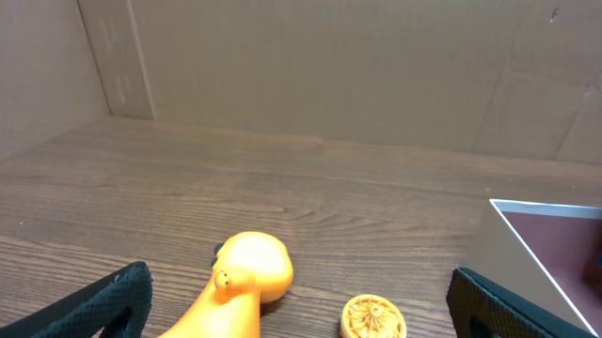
**Which edge of the image, right or left, is the yellow disc closer to than the gripper is? Return JSON.**
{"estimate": "right"}

**After mirroring the image left-to-right, would the yellow disc sit to the right or left of the orange toy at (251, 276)? Return JSON.**
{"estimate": "left"}

